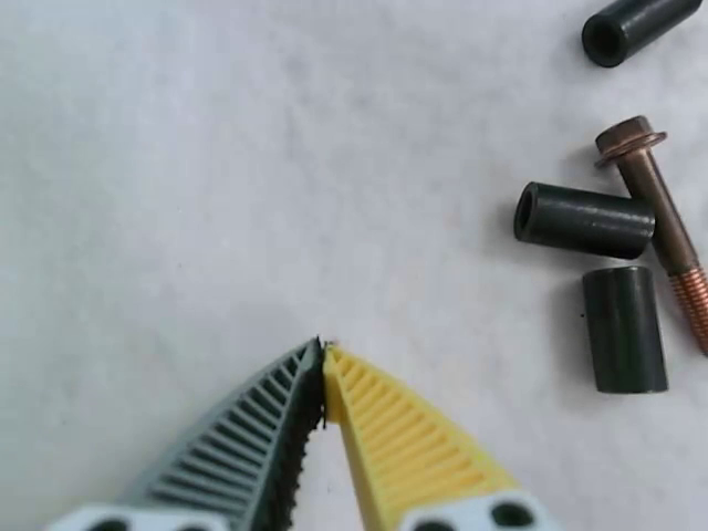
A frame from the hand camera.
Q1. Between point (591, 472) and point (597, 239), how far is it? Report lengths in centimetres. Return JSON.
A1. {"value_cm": 7}

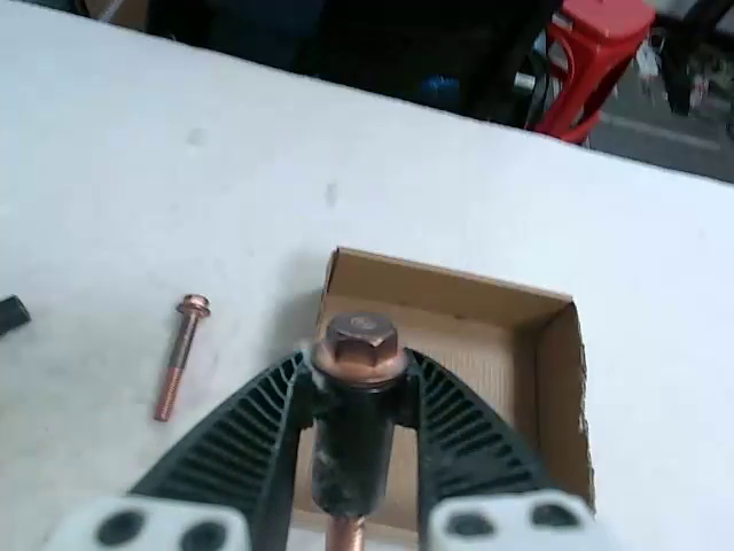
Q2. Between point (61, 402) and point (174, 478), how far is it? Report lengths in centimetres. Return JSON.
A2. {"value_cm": 25}

